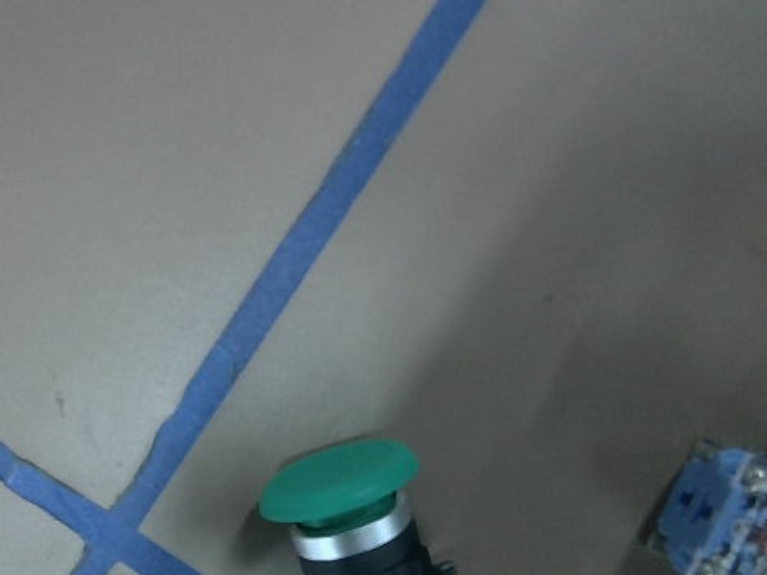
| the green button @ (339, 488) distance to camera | 168 mm |
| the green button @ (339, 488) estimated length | 39 mm |
